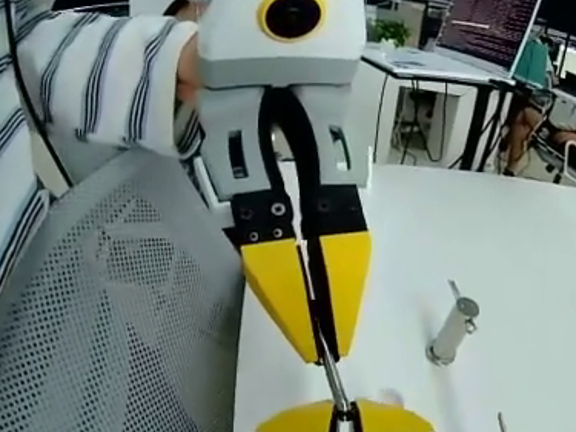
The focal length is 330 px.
[request] Determine the additional camera distance of point (140, 242) over point (306, 109). A rough figure will do.
[reply] approximately 83 millimeters
[request] please estimate depth for point (198, 397)
A rough figure will do.
[reply] approximately 220 millimeters
[request] What distance separates point (264, 377) from the camera? A rough figure will do.
[reply] approximately 225 millimeters
[request] What depth does the camera see point (122, 348) at? A rough figure will do.
[reply] approximately 187 millimeters
[request] Point (555, 156) is how far from the camera? A rough figure will do.
[reply] approximately 1503 millimeters
[request] What's the range from the camera to point (206, 302)? A rough figure will do.
[reply] approximately 275 millimeters
